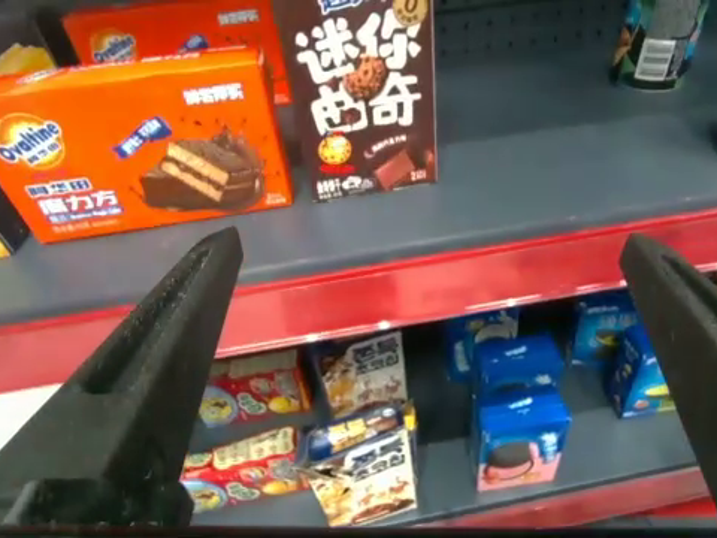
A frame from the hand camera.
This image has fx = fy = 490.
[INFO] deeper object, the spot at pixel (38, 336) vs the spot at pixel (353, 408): spot at pixel (353, 408)
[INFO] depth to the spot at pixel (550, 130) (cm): 40
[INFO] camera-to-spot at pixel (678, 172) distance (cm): 34
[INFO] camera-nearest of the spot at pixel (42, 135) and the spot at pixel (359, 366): spot at pixel (42, 135)
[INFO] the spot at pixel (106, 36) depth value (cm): 43
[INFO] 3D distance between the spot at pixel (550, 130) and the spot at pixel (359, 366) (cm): 35
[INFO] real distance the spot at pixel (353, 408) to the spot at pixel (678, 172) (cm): 46
